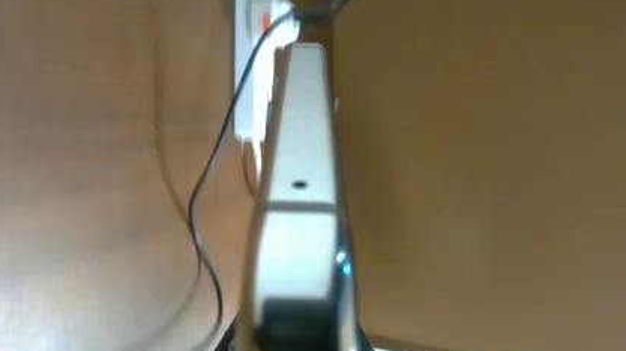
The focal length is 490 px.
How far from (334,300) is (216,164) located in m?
0.449

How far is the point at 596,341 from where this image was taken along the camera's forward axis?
81.8cm

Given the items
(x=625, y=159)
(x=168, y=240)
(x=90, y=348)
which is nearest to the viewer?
(x=90, y=348)

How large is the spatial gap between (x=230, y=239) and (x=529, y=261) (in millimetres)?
551

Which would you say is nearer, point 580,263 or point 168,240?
point 168,240

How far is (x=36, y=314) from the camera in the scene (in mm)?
295

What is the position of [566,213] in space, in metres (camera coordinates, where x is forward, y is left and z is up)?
(0.812, -0.418, -0.063)

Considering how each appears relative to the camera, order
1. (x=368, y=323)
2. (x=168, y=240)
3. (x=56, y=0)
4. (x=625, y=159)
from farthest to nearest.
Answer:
(x=368, y=323) → (x=625, y=159) → (x=168, y=240) → (x=56, y=0)

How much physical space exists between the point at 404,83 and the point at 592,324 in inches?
19.98

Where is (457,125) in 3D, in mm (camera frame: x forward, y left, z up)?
(855, -252, 89)

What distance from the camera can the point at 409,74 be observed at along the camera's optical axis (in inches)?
34.41

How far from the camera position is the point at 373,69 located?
0.897m

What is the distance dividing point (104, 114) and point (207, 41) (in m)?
0.161

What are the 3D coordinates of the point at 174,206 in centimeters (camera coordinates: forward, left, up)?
(42.9, 12.1, -2.7)

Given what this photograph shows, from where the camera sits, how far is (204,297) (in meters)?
0.489

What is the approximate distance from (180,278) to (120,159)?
0.458 feet

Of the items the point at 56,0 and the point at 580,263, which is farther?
the point at 580,263

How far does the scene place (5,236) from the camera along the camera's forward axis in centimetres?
27.0

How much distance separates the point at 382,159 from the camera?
2.975ft

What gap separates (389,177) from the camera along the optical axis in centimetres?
90.4

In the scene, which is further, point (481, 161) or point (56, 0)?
point (481, 161)

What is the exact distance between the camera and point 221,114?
501 millimetres

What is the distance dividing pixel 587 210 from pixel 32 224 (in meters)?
0.801
